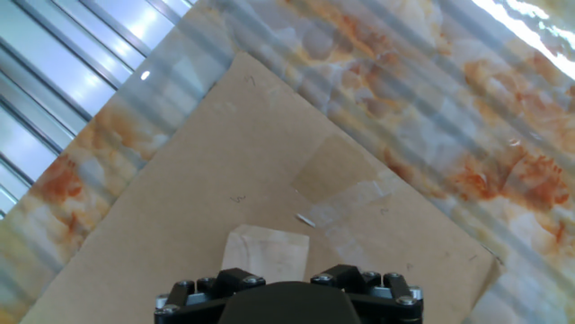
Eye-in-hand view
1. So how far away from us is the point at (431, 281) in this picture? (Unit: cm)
34.6 centimeters
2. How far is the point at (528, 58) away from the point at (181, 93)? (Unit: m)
0.305 meters
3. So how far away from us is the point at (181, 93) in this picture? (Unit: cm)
36.5 centimeters
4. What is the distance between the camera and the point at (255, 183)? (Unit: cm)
35.4 centimeters
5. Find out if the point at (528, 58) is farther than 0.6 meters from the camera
nope
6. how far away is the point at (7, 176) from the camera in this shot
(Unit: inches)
14.7 inches
